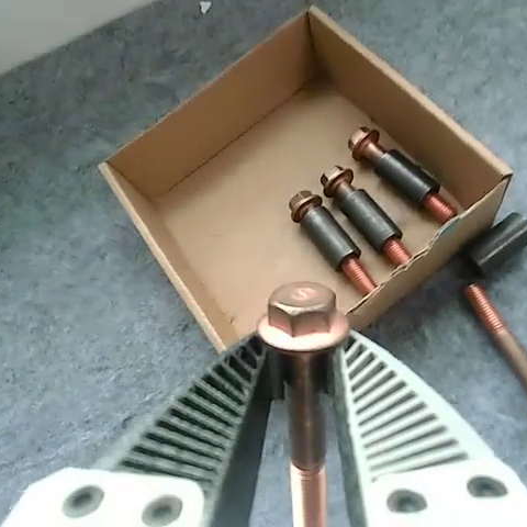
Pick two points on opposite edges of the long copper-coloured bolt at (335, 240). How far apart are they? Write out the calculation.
Physical size: about 1.7 cm
Edge pixels: (321, 252), (345, 232)
Size in the image = sqrt((345 - 321)^2 + (252 - 232)^2) = 31 px
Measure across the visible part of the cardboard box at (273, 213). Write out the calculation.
Physical size: about 15.4 cm
Edge pixels: (176, 288), (426, 97)
Size in the image = sqrt((426 - 176)^2 + (288 - 97)^2) = 315 px
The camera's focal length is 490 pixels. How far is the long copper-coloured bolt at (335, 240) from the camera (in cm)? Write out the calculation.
Distance from the camera = focal length * physical size / size in the image = 490 * 1.7 / 31 = 26.9 cm
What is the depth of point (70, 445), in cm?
27.2
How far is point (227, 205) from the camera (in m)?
0.306
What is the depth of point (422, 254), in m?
0.222
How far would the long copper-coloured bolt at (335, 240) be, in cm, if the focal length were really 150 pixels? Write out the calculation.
Distance from the camera = focal length * physical size / size in the image = 150 * 1.7 / 31 = 8.2 cm
